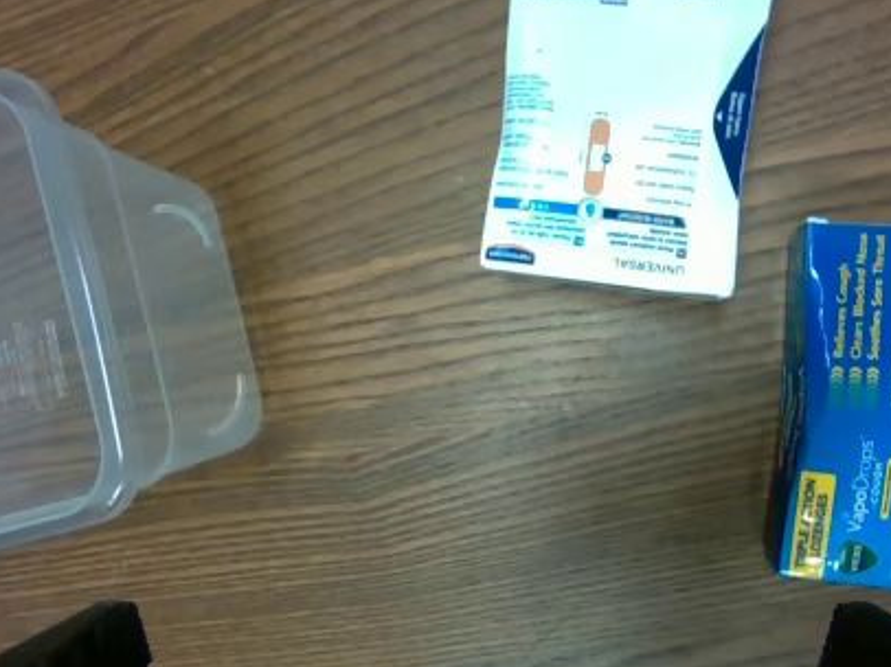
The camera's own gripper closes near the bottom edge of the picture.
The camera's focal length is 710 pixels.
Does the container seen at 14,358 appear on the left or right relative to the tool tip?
left
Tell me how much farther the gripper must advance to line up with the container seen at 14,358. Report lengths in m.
0.224
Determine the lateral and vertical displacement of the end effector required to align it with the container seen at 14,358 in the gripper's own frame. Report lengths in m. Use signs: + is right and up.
-0.211, -0.053
